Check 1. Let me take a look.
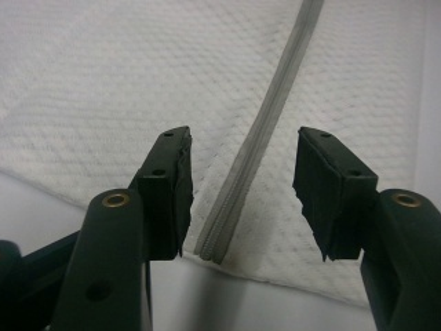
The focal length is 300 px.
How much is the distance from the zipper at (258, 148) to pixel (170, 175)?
78 millimetres.
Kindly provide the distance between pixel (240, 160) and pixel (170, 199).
70 millimetres.
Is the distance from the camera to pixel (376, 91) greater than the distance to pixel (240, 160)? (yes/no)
Yes.
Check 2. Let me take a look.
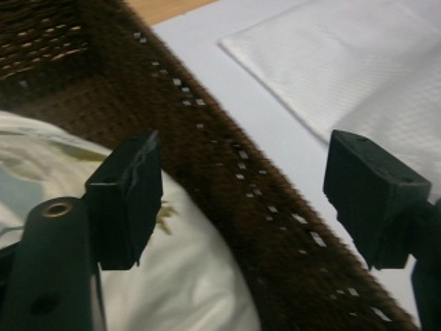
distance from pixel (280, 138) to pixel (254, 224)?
134 millimetres.
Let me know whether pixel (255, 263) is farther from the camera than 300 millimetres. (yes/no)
No.
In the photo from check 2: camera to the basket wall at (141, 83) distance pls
239 millimetres.
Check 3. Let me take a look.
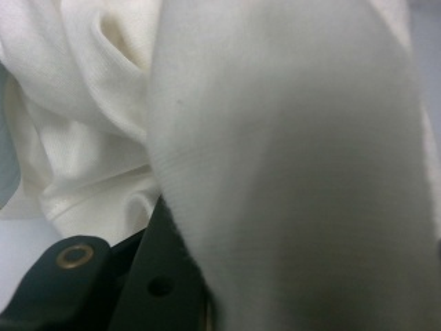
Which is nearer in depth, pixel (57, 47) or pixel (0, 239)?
Pixel (57, 47).
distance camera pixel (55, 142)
97 millimetres.
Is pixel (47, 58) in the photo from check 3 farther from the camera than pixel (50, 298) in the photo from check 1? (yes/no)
Yes.
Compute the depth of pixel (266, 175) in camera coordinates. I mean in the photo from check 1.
141 millimetres.
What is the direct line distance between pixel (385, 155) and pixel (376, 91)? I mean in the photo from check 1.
44 millimetres.
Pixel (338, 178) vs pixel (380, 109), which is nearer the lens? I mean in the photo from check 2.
Pixel (338, 178).
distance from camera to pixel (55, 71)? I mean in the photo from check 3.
82 millimetres.
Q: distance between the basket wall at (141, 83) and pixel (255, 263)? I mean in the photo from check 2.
165 millimetres.
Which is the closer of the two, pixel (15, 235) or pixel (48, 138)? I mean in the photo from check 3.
Pixel (48, 138).
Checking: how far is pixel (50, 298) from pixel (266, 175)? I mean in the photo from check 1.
101 millimetres.
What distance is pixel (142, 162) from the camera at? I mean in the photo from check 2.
88 millimetres.
